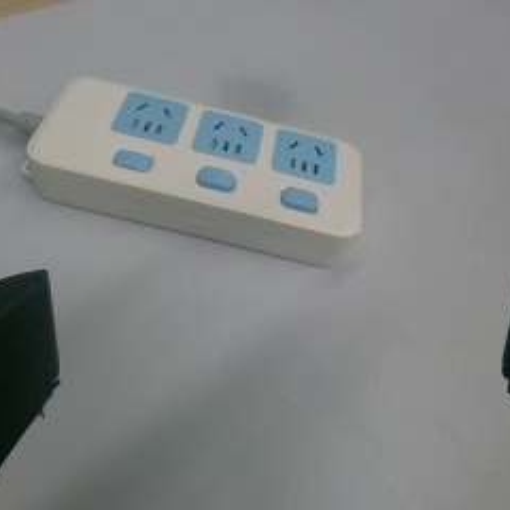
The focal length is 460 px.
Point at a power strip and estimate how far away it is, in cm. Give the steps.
Pixel: (185, 166)
Endpoints: (38, 131), (360, 209)
Size in pixels = √((360 − 38)² + (209 − 131)²) = 331 px
True size ≈ 16.4 cm
Depth = focal length × true size ÷ size in pixels = 460 × 16.4 ÷ 331 = 22.8 cm
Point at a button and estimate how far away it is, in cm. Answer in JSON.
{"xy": [130, 160], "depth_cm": 22.2}
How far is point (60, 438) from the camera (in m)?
0.178
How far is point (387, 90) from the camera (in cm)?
34.8
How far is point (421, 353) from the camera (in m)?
0.227
